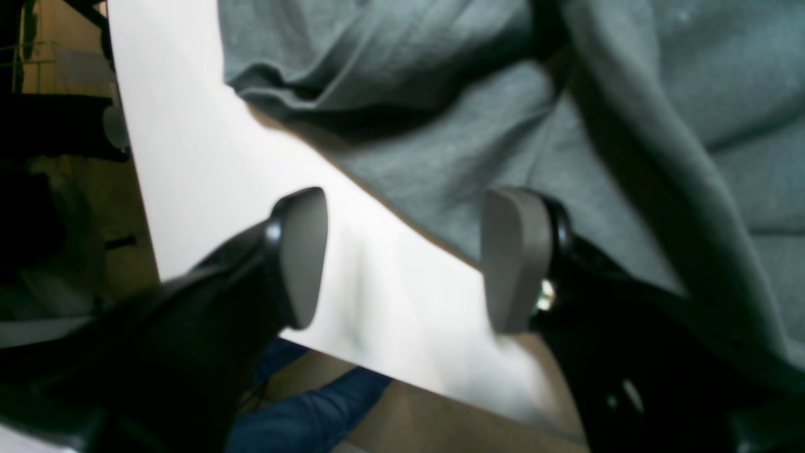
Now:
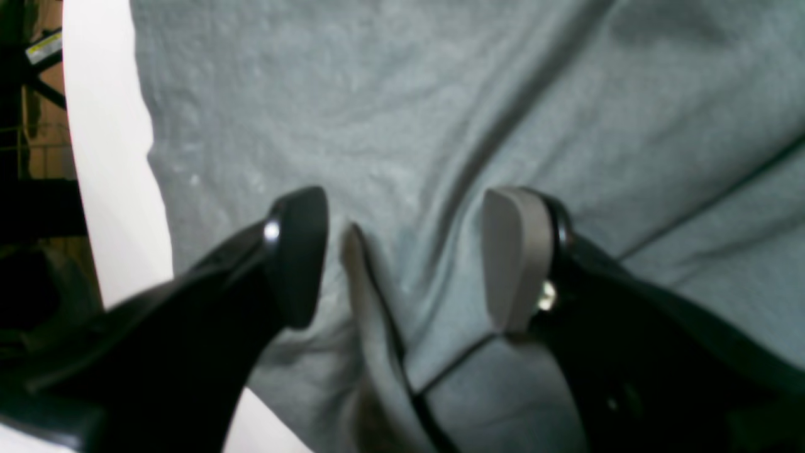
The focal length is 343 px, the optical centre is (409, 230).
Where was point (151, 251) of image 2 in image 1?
[207, 63]
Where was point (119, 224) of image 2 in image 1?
[159, 34]
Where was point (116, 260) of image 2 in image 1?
[151, 90]
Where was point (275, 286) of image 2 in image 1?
on the gripper
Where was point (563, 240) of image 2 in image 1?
on the gripper
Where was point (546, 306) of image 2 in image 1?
on the gripper
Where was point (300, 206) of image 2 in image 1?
on the gripper
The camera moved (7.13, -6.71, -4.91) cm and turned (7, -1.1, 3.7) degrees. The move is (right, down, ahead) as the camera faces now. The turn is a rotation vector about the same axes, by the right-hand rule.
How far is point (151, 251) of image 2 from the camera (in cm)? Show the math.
Same point in image 1: (207, 63)
Lens distortion: small
Without the rotation = (207, 63) rotated by (-7, 1.1, -3.7) degrees = (217, 126)
Parallax in y = 126 - 251 = -125 px
Pixels from centre = 126 - 230 = -104 px
Depth = (focal length * move down - pixels from centre * move ahead) / parallax = (343 * (-6.71) - (-104) * (-4.91)) / (-125) = (-2301.53 - 510.64) / (-125) = -2812.17 / (-125) = 22.5 cm
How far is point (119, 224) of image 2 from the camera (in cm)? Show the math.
Same point in image 1: (159, 34)
Lens distortion: small
Without the rotation = (159, 34) rotated by (-7, 1.1, -3.7) degrees = (172, 103)
Parallax in y = 103 - 224 = -121 px
Pixels from centre = 103 - 230 = -127 px
Depth = (focal length * move down - pixels from centre * move ahead) / parallax = (343 * (-6.71) - (-127) * (-4.91)) / (-121) = (-2301.53 - 623.57) / (-121) = -2925.1 / (-121) = 24.2 cm
